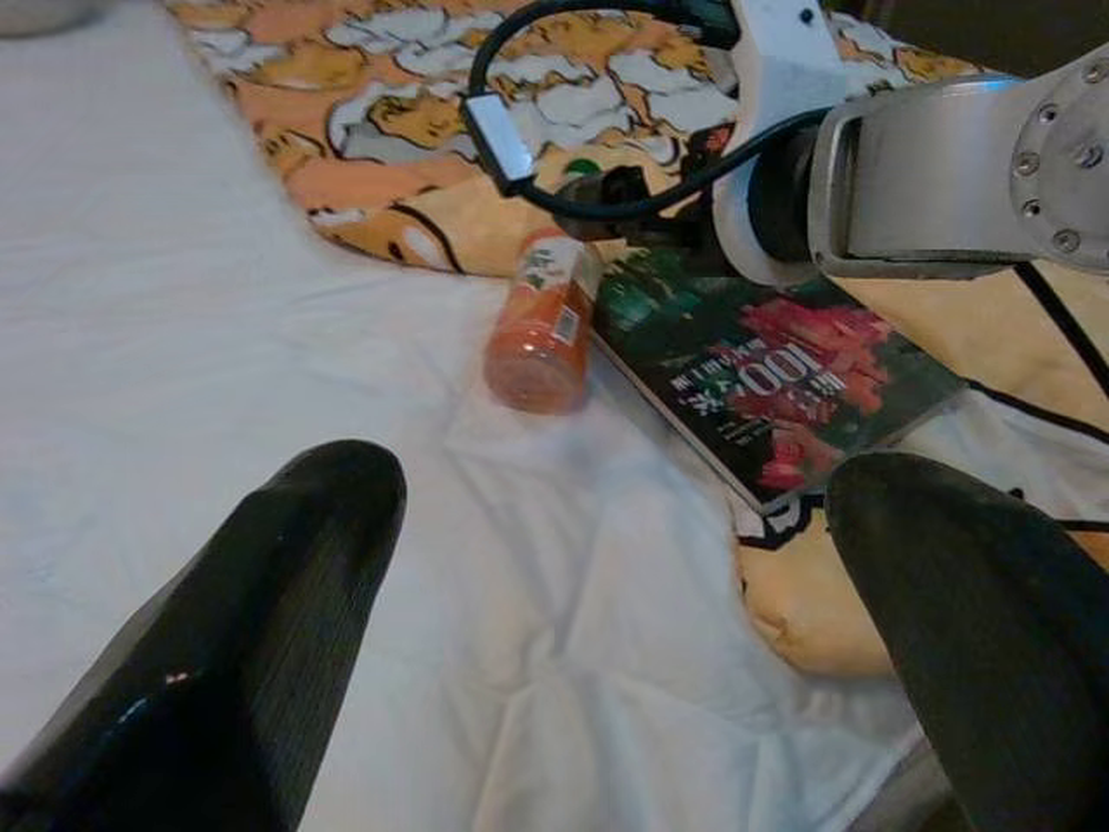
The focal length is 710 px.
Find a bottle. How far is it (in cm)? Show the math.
Location: (538, 351)
Edges: (500, 313), (589, 326)
Span in pixels = sqrt((589 - 500)^2 + (326 - 313)^2) = 90 px
Actual span: about 4.7 cm
Depth = focal length * actual span / span in pixels = 710 * 4.7 / 90 = 37.1 cm
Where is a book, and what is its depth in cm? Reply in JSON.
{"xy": [784, 382], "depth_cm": 37.3}
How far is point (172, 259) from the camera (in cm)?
48.8
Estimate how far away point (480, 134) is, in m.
0.213
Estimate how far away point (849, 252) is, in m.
0.215
